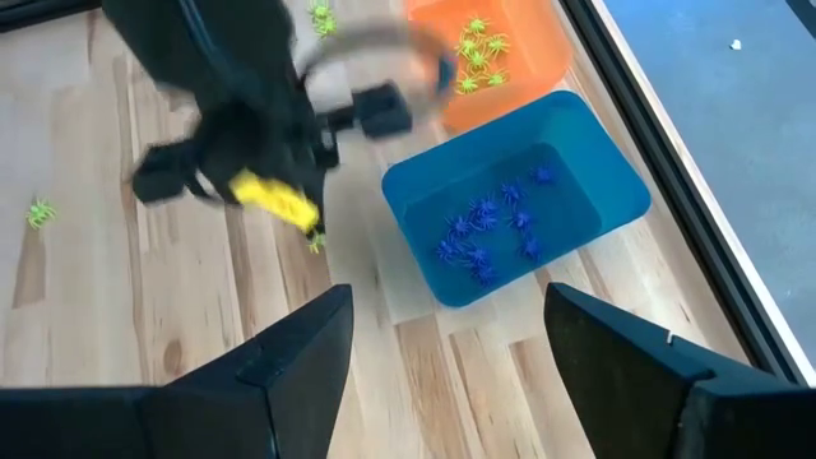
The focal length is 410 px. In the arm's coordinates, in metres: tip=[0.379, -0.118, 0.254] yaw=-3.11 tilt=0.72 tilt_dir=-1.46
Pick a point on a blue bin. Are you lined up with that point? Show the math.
Blue bin: at (548, 135)
Going straight down, the gripper lands at: (451, 357)
Offset right in the image ≈ 0.099 m
Offset up in the image ≈ 0.202 m
Image right, in the arm's axes = (cos(yaw), sin(yaw)) = (cos(-3.11), sin(-3.11)) = (-1.000, -0.032)
Image up, in the arm's axes = (-sin(yaw), cos(yaw)) = (0.032, -1.000)
Move = offset right × image right + offset up × image up = 0.099 × (-1.000, -0.032) + 0.202 × (0.032, -1.000) = (-0.093, -0.205) m
Goal = tip + move = (0.379, -0.118) + (-0.093, -0.205) = (0.286, -0.323) m
Length of the move = √((-0.093)² + (-0.205)²) = 0.225 m
Lined up (within 0.02 m)? 0.225 ≥ 0.02, so no
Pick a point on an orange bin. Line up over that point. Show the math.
Orange bin: at (531, 40)
Going straight down, the gripper lands at: (451, 357)
Offset right in the image ≈ 0.094 m
Offset up in the image ≈ 0.321 m
Image right, in the arm's axes = (cos(yaw), sin(yaw)) = (cos(-3.11), sin(-3.11)) = (-1.000, -0.032)
Image up, in the arm's axes = (-sin(yaw), cos(yaw)) = (0.032, -1.000)
Move = offset right × image right + offset up × image up = 0.094 × (-1.000, -0.032) + 0.321 × (0.032, -1.000) = (-0.084, -0.324) m
Goal = tip + move = (0.379, -0.118) + (-0.084, -0.324) = (0.295, -0.442) m
Length of the move = √((-0.084)² + (-0.324)²) = 0.335 m
Lined up before the move (within 0.02 m)? 0.335 ≥ 0.02, so no
